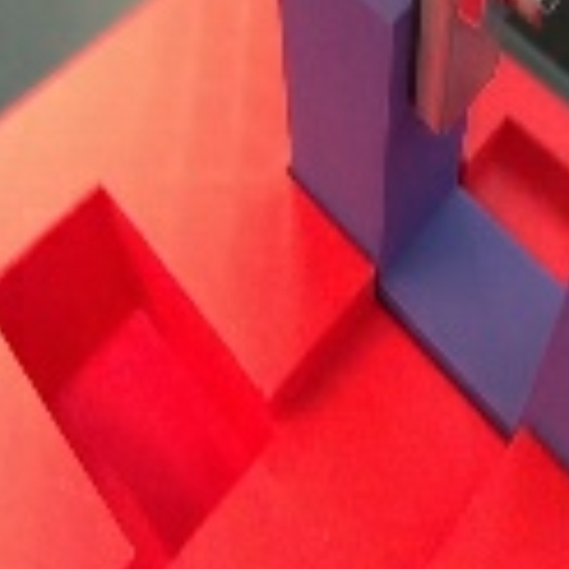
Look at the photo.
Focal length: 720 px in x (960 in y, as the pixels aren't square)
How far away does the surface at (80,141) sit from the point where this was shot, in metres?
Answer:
0.189 m
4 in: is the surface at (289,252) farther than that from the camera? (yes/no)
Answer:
yes
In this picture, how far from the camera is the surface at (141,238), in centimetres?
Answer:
17.8 cm
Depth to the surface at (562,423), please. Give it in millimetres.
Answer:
144 mm
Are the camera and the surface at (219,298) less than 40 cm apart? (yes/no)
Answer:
yes
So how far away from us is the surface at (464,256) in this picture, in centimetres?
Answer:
18.2 cm
